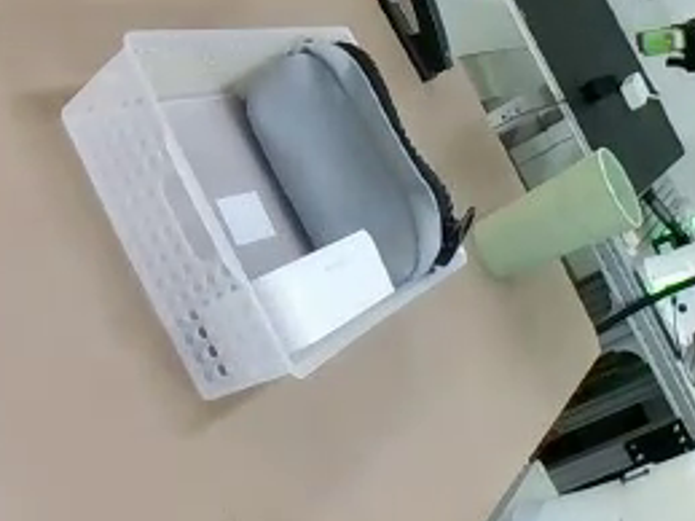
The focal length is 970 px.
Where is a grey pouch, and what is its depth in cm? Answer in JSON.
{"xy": [347, 167], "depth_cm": 70.1}
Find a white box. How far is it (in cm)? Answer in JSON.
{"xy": [156, 127], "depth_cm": 51.0}
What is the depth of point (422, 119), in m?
1.01
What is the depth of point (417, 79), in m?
1.04
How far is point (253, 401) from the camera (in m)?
0.59
